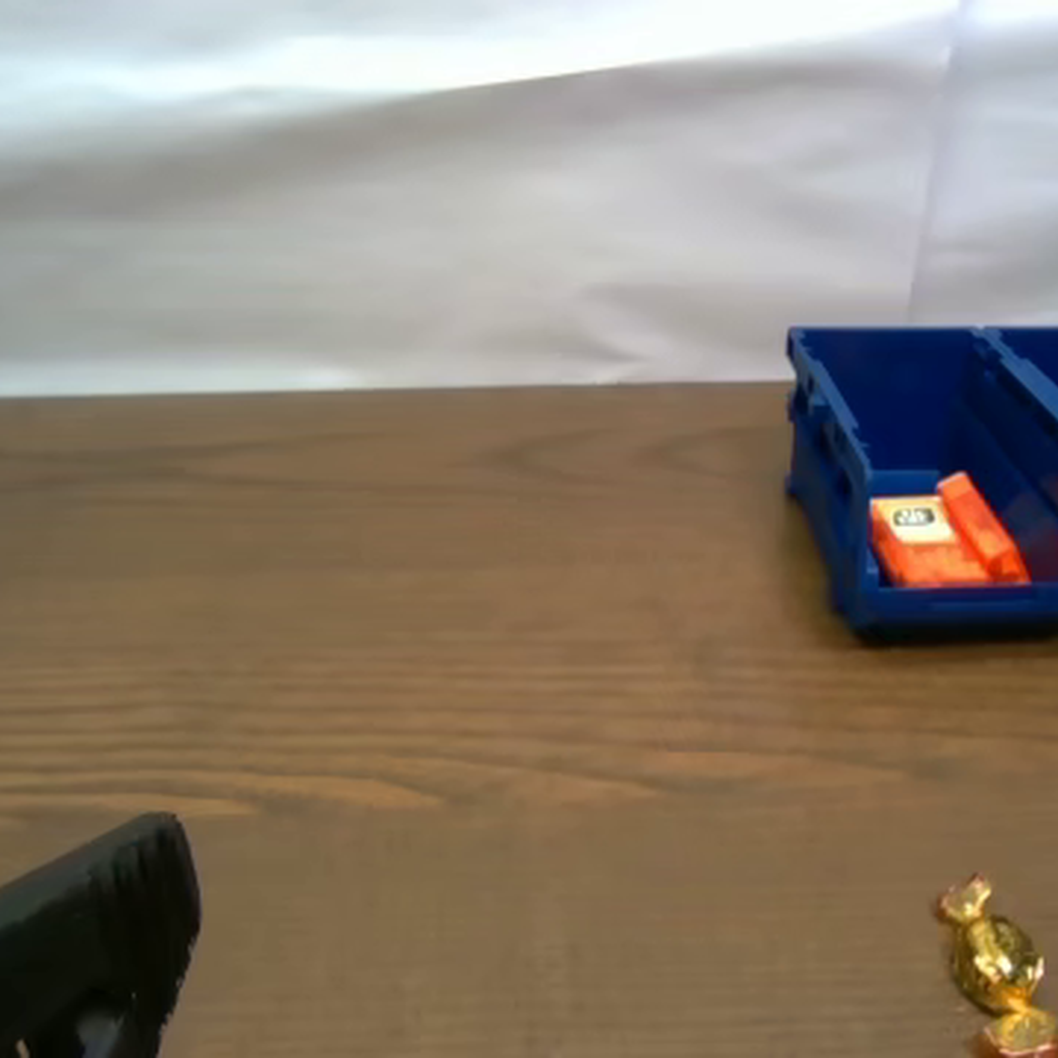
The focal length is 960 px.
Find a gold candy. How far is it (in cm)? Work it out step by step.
Location: (997, 965)
Opposite edges: (957, 984), (1042, 958)
Apparent size = sqrt((1042 - 957)^2 + (984 - 958)^2) = 89 px
True size: about 2.4 cm
Distance from the camera = focal length * true size / apparent size = 960 * 2.4 / 89 = 25.9 cm
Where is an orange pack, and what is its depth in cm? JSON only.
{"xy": [971, 515], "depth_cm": 40.2}
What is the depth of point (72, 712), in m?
0.359
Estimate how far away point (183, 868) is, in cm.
9.9
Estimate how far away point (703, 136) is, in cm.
53.9
